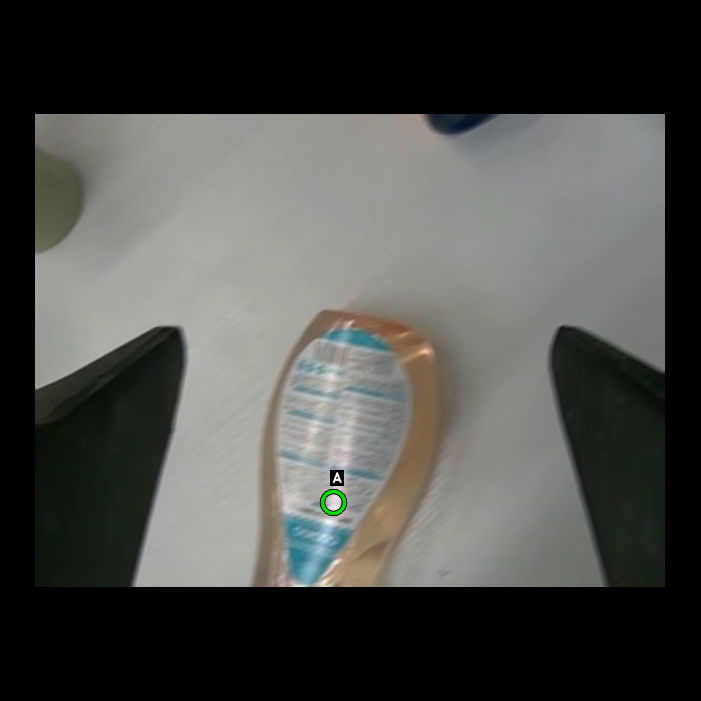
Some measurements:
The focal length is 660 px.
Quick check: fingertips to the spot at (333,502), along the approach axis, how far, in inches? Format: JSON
{"estimate_in": 1.3}
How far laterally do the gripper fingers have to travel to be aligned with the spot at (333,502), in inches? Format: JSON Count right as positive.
{"right_in": -0.7}
